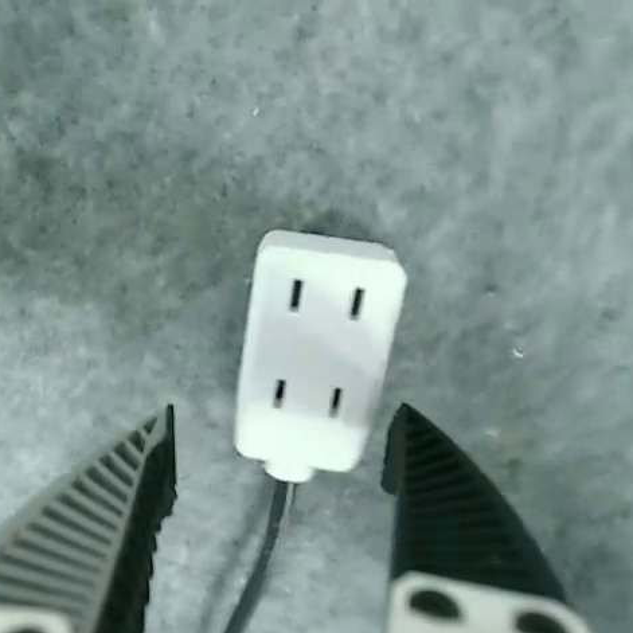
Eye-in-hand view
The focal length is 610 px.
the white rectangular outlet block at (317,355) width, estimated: 3 centimeters
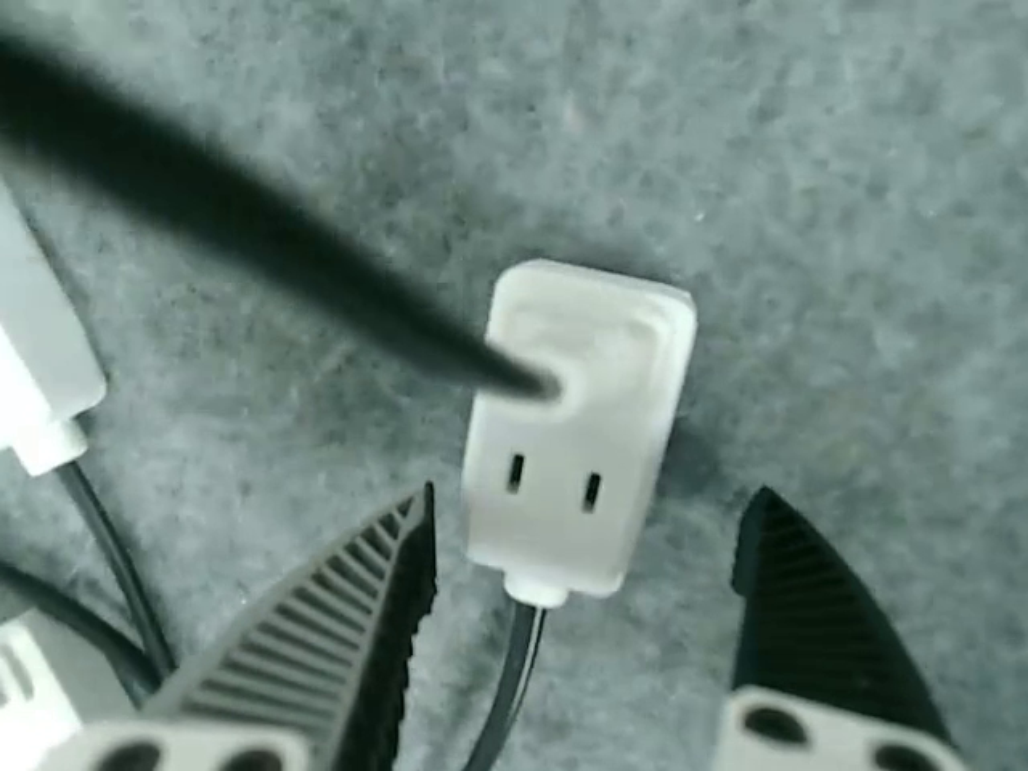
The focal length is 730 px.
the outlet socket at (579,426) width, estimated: 3 centimeters
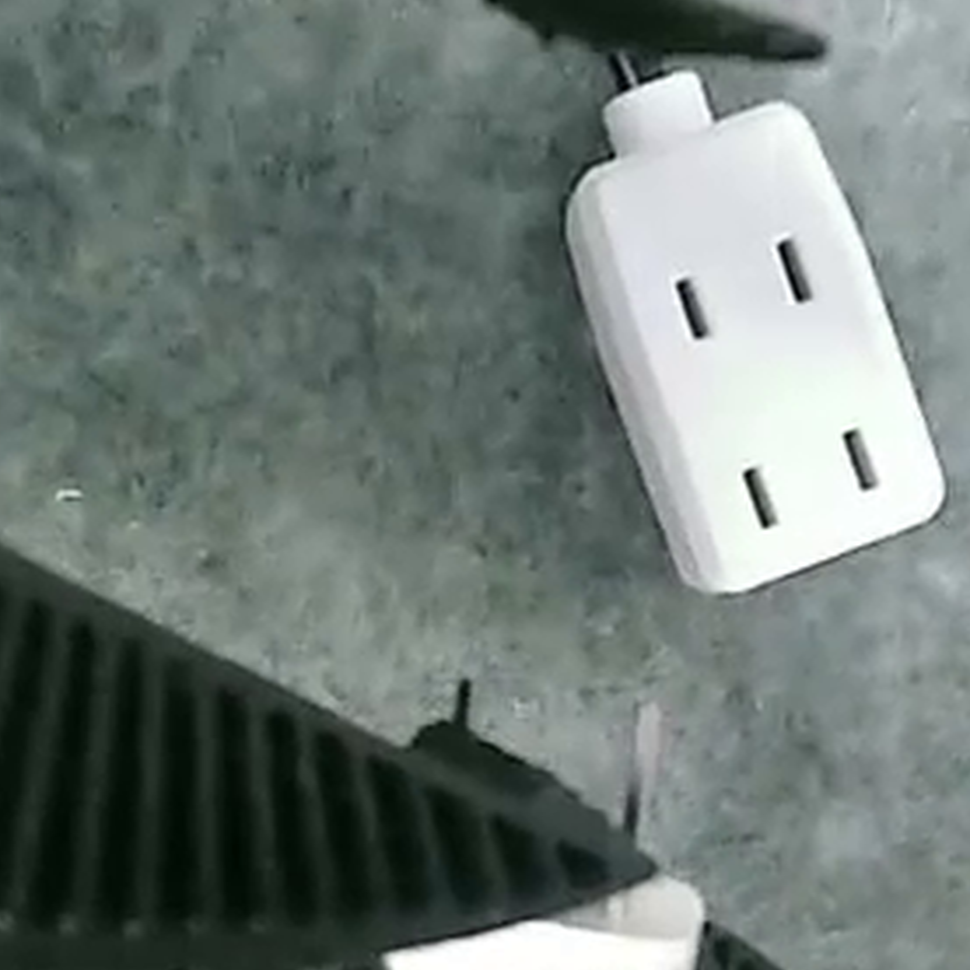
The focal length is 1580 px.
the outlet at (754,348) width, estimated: 3 centimeters
